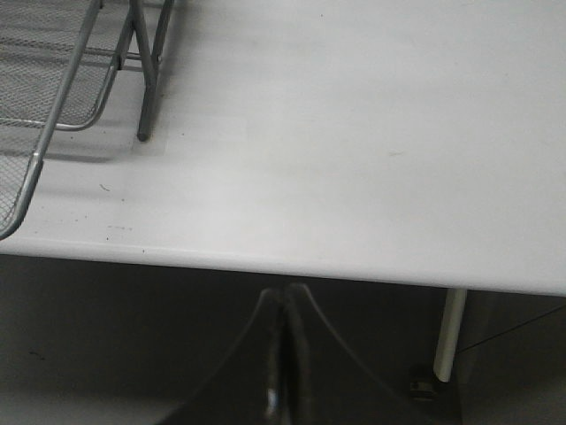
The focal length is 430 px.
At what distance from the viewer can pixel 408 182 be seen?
1.337 ft

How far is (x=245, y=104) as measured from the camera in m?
0.437

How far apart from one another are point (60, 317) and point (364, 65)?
88.3cm

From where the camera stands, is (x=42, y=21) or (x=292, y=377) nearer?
(x=292, y=377)

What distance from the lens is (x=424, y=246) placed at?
378mm

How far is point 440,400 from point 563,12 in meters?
0.740

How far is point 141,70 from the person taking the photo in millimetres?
447

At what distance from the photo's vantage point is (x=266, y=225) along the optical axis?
1.235 ft

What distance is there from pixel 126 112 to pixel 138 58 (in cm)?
5.8

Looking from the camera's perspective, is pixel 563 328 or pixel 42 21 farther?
pixel 563 328

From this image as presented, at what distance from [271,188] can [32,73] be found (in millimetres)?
260

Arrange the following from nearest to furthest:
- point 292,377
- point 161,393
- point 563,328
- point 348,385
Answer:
point 348,385 < point 292,377 < point 563,328 < point 161,393

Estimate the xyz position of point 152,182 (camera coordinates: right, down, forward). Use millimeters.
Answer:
(-113, -17, 387)

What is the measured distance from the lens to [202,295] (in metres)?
0.882

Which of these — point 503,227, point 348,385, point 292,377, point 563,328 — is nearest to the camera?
point 348,385

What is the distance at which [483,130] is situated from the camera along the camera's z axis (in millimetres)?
444

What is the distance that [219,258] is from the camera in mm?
360

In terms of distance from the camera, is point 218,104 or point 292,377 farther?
point 218,104

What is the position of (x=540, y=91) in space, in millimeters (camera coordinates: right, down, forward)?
(283, -120, 477)

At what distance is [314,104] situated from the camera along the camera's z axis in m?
0.444

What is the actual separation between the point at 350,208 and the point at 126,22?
0.249m

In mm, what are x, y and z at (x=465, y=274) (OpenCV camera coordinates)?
(156, 60, 369)

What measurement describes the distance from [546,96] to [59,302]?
1.014m
